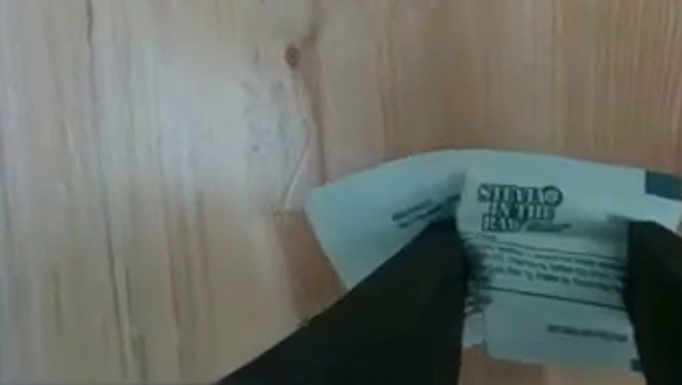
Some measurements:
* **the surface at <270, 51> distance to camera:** 10.5 cm.
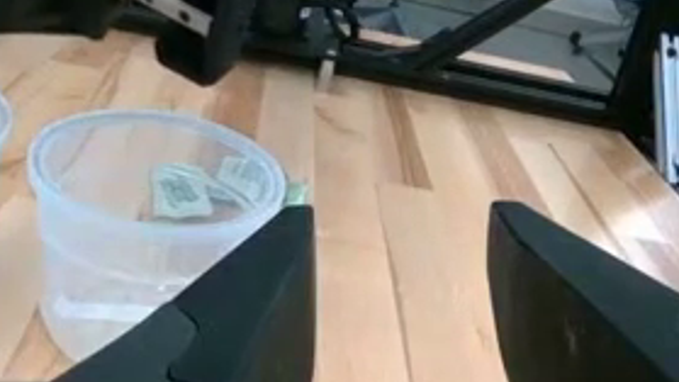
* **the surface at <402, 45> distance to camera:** 77.3 cm.
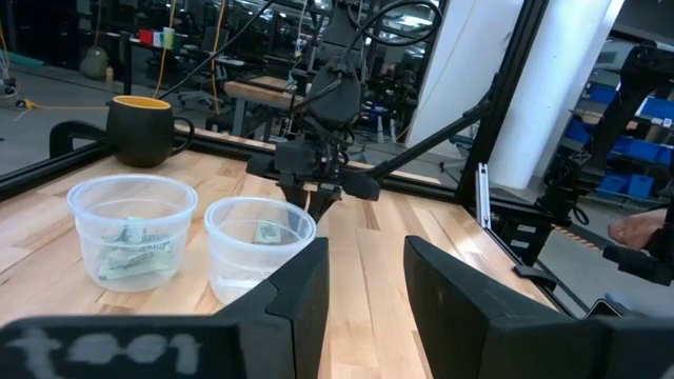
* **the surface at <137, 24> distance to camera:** 372.7 cm.
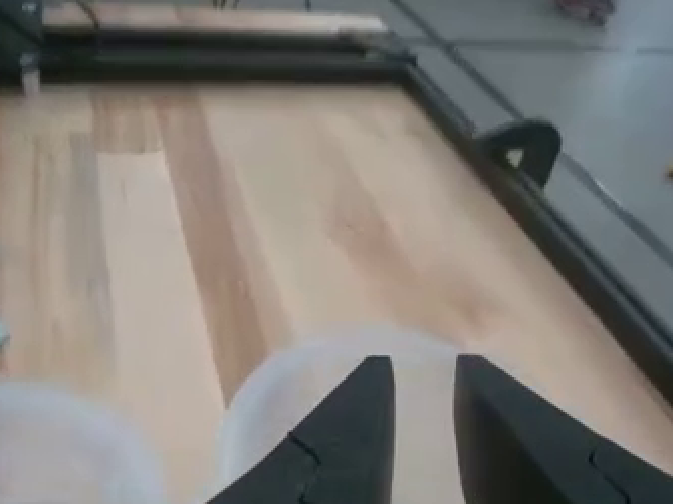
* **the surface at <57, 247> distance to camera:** 36.4 cm.
